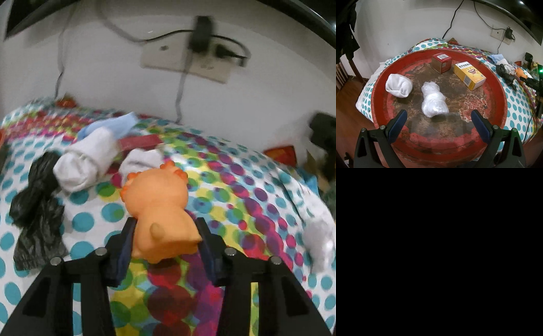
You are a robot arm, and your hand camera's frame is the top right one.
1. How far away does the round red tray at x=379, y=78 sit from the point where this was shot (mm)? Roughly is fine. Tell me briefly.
Roughly 160 millimeters.
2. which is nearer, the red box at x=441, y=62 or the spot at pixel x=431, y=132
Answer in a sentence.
Pretty sure it's the spot at pixel x=431, y=132.
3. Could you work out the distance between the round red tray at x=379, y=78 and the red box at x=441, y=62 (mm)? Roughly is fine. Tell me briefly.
roughly 168 millimeters
